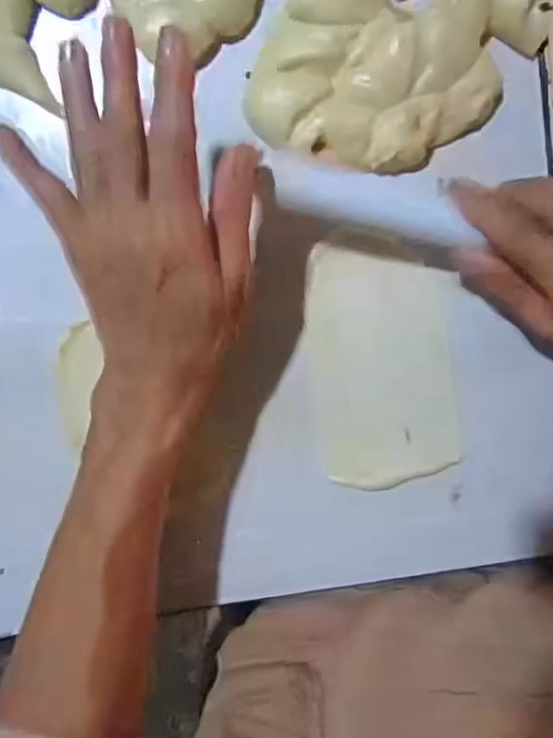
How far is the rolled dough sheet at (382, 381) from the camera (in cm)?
38.2
